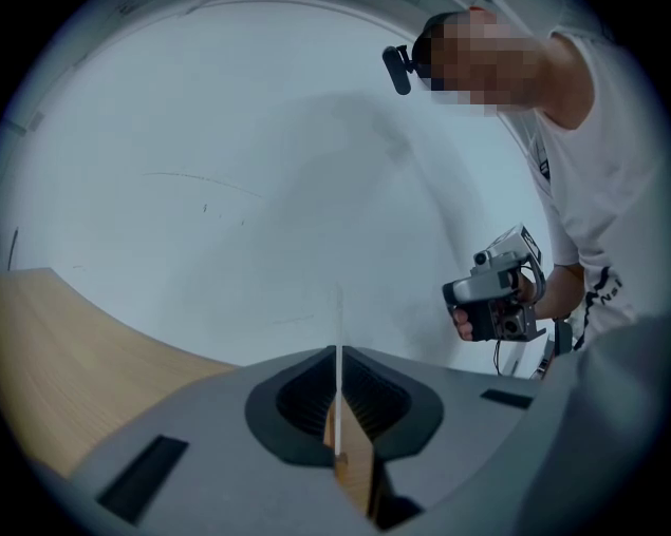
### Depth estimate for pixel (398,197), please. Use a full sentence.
The camera is separated from pixel (398,197) by 303 millimeters.

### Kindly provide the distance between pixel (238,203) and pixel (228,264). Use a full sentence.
The real-world distance between pixel (238,203) and pixel (228,264) is approximately 99 millimeters.

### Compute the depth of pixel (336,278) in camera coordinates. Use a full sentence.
Pixel (336,278) appears at a camera distance of 276 millimeters.

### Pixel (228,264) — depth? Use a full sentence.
The camera is separated from pixel (228,264) by 225 millimeters.

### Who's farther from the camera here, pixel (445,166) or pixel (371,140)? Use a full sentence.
Between pixel (445,166) and pixel (371,140), the one lying at greater depth is pixel (445,166).

